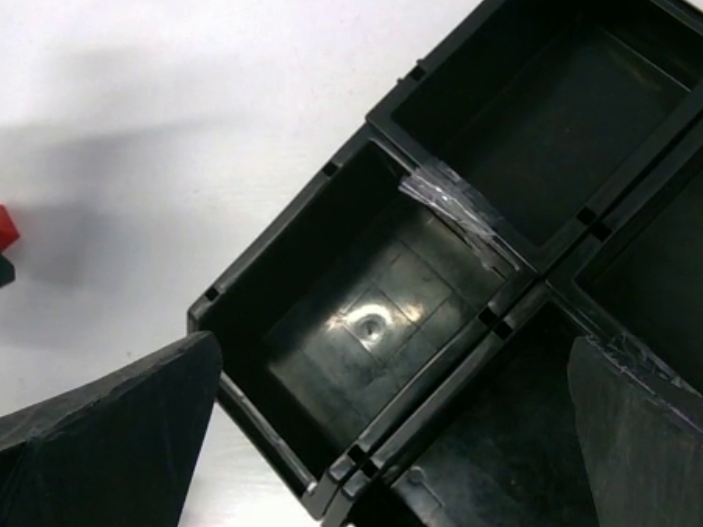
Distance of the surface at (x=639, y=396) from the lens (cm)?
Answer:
9.8
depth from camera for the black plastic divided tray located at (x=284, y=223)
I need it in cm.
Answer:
31.8
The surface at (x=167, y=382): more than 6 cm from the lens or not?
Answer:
Yes
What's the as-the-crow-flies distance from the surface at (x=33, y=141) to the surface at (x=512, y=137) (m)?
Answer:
0.358
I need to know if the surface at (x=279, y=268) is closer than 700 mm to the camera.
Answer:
Yes
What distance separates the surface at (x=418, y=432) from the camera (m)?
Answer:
0.277
